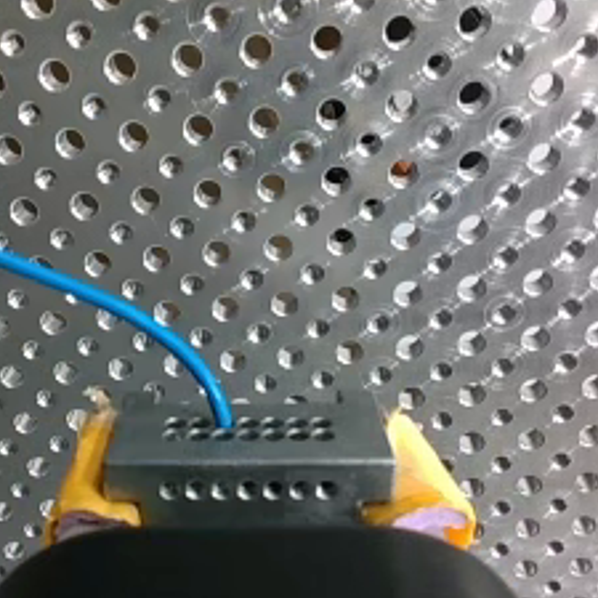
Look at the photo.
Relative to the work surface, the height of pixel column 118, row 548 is 18cm.
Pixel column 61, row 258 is 0cm above the work surface.
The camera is 24cm above the work surface.
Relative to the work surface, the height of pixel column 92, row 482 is 15cm.
